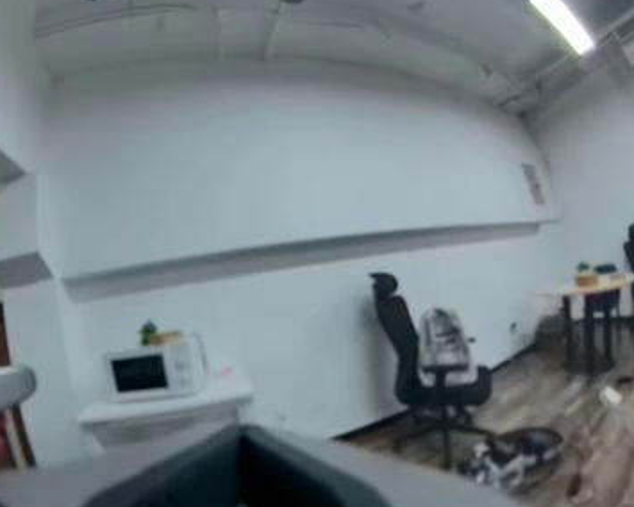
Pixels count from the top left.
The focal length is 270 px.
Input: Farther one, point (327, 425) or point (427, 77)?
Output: Point (427, 77) is more distant.
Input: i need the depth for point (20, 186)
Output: About 0.96 metres from the camera.
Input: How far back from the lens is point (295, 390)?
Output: That's 1.68 metres.
